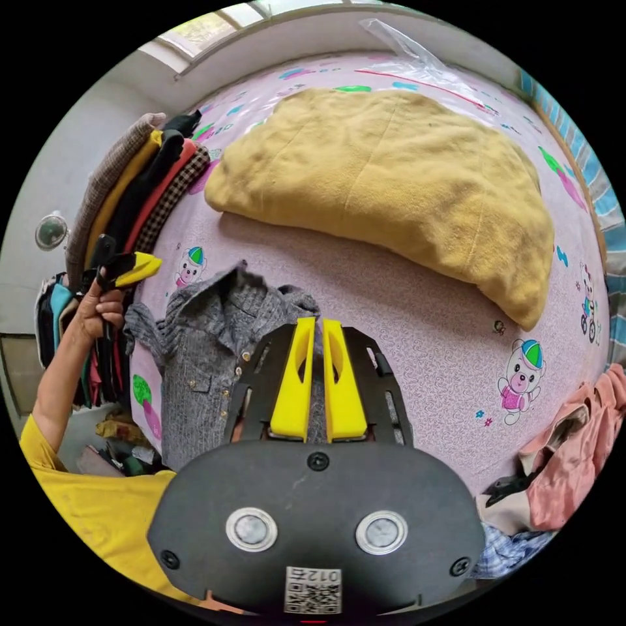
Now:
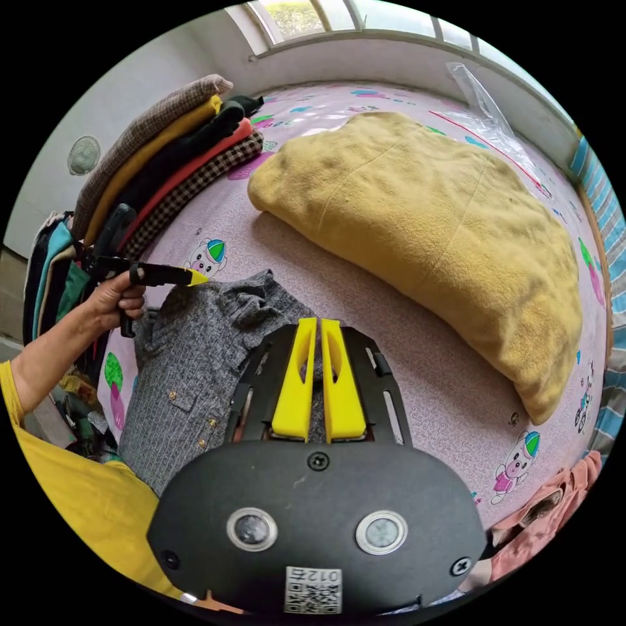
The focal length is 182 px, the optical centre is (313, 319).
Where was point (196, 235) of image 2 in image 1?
[177, 250]
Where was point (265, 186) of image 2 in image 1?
[216, 192]
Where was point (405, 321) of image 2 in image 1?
[353, 259]
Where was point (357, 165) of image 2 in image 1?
[278, 150]
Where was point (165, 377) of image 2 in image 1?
[184, 371]
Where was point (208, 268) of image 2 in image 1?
[194, 271]
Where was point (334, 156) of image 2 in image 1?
[260, 150]
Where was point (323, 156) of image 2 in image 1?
[251, 152]
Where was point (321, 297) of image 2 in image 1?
[281, 261]
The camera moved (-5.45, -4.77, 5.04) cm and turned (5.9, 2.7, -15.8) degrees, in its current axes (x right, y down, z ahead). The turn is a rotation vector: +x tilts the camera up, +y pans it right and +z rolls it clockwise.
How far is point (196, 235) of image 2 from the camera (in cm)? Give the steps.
In image 1: (177, 250)
Lens distortion: too large to triangulate
Estimated depth ≈ 35.4 cm
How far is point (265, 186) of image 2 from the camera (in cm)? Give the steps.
In image 1: (216, 192)
Lens distortion: too large to triangulate
Estimated depth ≈ 25.0 cm
